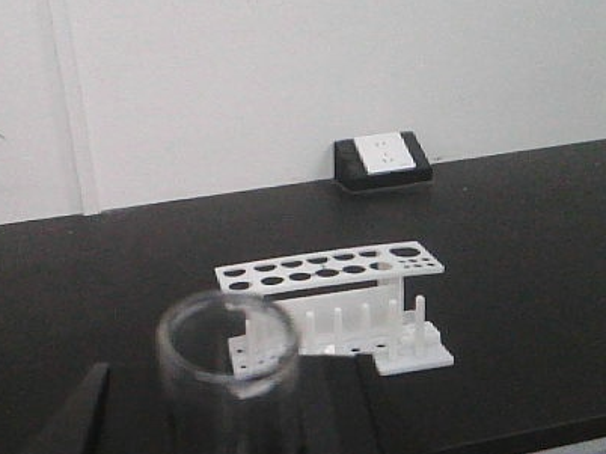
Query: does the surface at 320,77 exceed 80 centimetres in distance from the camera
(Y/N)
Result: Y.
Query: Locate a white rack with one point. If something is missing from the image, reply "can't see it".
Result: 335,302
